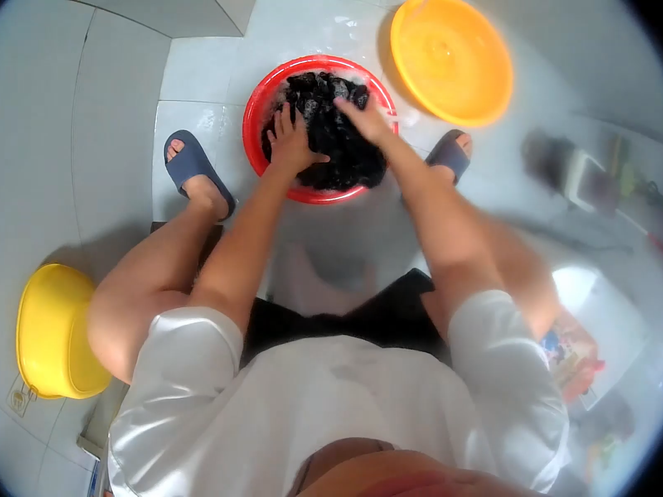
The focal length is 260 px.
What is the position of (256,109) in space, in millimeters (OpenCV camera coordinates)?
(-168, -322, 508)

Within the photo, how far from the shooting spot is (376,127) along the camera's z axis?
42.9cm

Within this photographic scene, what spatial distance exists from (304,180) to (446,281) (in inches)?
16.59

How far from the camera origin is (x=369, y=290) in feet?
2.378

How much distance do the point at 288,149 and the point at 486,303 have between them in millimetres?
421

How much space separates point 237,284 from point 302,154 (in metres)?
0.278

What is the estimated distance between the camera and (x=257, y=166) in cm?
57.4

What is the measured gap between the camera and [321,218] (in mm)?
722

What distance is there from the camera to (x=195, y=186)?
1.867 ft

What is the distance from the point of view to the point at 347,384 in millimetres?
216

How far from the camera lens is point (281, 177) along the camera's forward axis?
16.64 inches

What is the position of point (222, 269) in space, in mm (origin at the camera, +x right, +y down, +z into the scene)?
(-150, 29, 330)

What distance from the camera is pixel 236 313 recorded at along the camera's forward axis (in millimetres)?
331

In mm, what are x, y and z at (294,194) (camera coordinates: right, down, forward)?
(-92, -135, 620)

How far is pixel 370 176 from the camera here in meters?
0.480

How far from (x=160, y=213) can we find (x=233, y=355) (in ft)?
1.993
